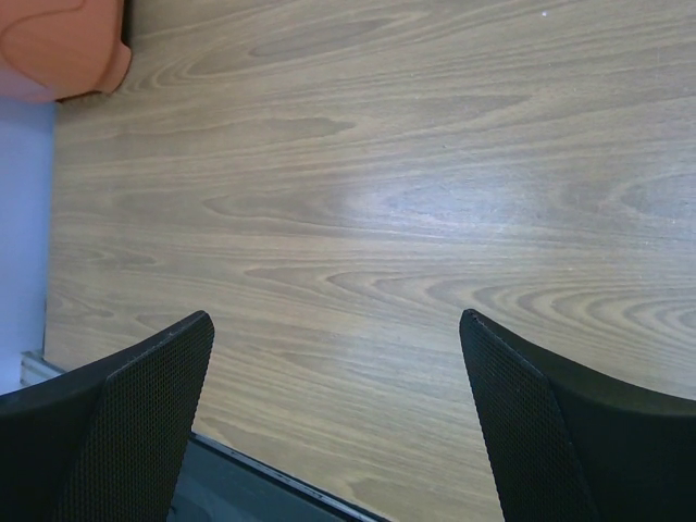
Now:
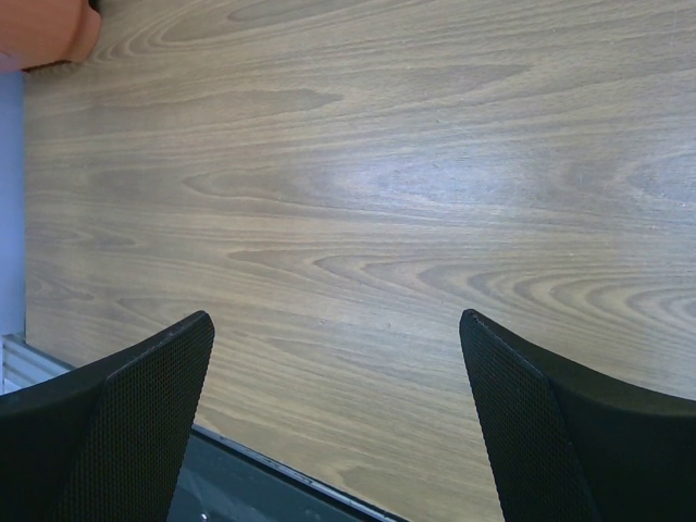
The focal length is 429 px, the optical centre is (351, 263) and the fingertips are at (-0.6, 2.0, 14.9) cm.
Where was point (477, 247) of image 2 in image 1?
[482, 263]
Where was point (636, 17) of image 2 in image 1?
[624, 53]
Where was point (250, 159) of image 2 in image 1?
[268, 182]
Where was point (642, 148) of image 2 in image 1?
[633, 170]
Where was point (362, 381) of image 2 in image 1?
[372, 393]
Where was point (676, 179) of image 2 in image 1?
[666, 199]
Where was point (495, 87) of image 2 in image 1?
[497, 115]
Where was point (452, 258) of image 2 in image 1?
[459, 273]
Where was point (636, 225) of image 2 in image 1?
[631, 241]
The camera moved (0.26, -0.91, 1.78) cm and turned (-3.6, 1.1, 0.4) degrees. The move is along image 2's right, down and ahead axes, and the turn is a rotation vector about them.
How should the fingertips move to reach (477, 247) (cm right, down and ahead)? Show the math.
Match in image 1: (482, 263)
Lens distortion: small
With the camera's turn undone = (482, 263) rotated by (3.6, -1.1, -0.4) degrees = (473, 235)
Shift in y = 235 − 247 = -12 px
Pixels from centre = 235 − 263 = -28 px
Depth = (focal length × move down − pixels from centre × move ahead) / shift = (429 × (-0.91) − (-28) × 1.78) / (-12) = (-390.39 − (-49.84)) / (-12) = -340.55 / (-12) = 28.4 cm
Right of the camera = (x − centre x) × depth / focal length = (477 − 351) × 28.4 / 429 = 8.3 cm
Down from the camera = (y − centre y) × depth / focal length = (247 − 263) × 28.4 / 429 = -1.1 cm
From the fingertips = (right, down, depth) − fingertips = (8.3, -1.1, 28.4) − (-0.6, 2.0, 14.9) = (8.9, -3.1, 13.5) cm
Between the fingers? no
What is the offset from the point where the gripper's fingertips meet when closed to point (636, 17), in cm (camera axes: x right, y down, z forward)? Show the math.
Match in image 1: (624, 53)
Lens distortion: small
With the camera's turn undone = (624, 53) rotated by (3.6, -1.1, -0.4) degrees = (620, 19)
Shift in x = 620 − 636 = -16 px
Pixels from centre = 620 − 351 = 269 px
Depth = (focal length × move right − pixels from centre × move ahead) / shift = (429 × 0.26 − 269 × 1.78) / (-16) = (111.54 − 478.82) / (-16) = -367.28 / (-16) = 23.0 cm
Right of the camera ≈ 15.6 cm
Down from the camera ≈ -13.4 cm
From the fingertips = (right, down, depth) − fingertips = (15.6, -13.4, 23.0) − (-0.6, 2.0, 14.9) = (16.2, -15.4, 8.1) cm
Between the fingers? no
